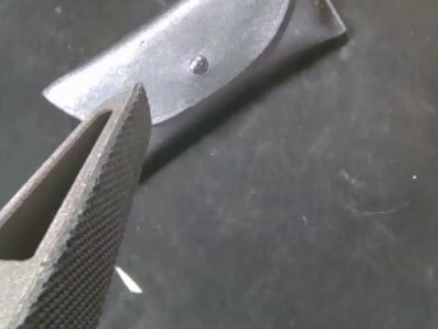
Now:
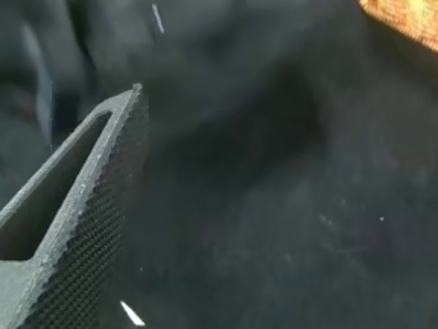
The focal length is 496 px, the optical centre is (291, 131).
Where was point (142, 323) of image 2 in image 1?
[139, 290]
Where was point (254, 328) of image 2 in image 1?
[264, 299]
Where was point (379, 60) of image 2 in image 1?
out of view
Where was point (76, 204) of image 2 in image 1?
on the gripper
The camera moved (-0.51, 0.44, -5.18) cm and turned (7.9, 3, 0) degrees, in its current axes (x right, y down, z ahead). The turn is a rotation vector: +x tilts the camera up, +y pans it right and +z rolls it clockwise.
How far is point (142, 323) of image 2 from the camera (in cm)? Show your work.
In image 1: (139, 290)
Lens distortion: small
Corrected for the turn = (139, 290) rotated by (-7.9, -3, 0) degrees = (100, 373)
Parallax in y = 373 - 323 = 50 px
Pixels from centre = 373 - 131 = 242 px
Depth = (focal length × move down - pixels from centre × move ahead) / parallax = (496 × 0.44 - 242 × (-5.18)) / 50 = (218.24 - (-1253.56)) / 50 = 1471.8 / 50 = 29.4 cm
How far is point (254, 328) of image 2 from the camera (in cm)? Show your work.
In image 1: (264, 299)
Lens distortion: small
Corrected for the turn = (264, 299) rotated by (-7.9, -3, 0) degrees = (235, 380)
Parallax in y = 380 - 328 = 52 px
Pixels from centre = 380 - 131 = 249 px
Depth = (focal length × move down - pixels from centre × move ahead) / parallax = (496 × 0.44 - 249 × (-5.18)) / 52 = (218.24 - (-1289.82)) / 52 = 1508.06 / 52 = 29.0 cm
